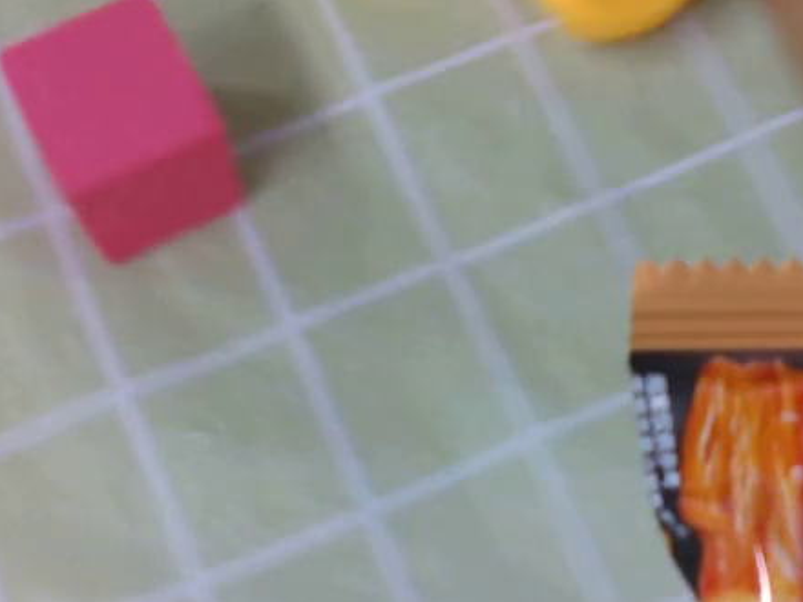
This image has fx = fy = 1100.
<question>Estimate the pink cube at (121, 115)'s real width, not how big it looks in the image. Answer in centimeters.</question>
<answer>3.7 cm.</answer>
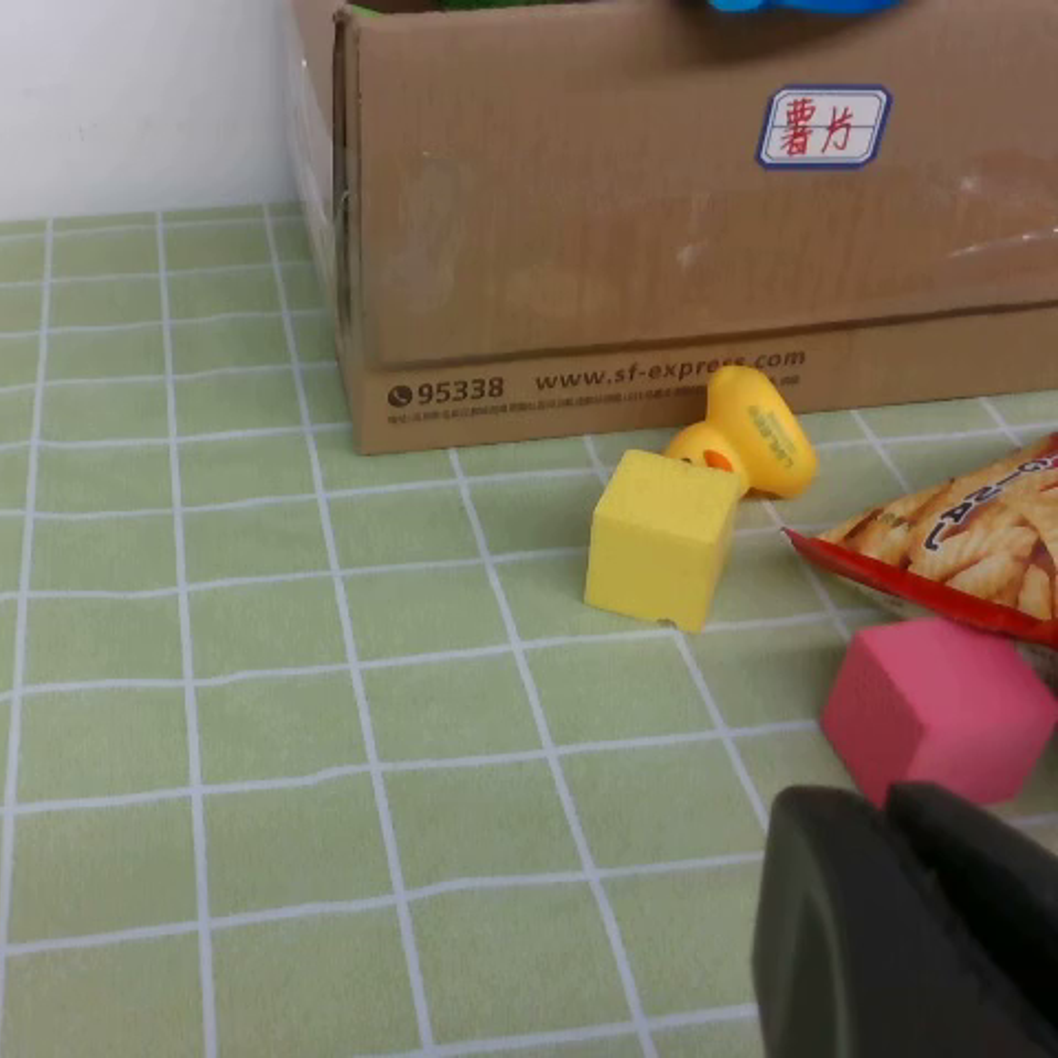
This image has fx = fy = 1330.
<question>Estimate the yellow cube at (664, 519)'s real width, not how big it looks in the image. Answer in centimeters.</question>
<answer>3.8 cm.</answer>
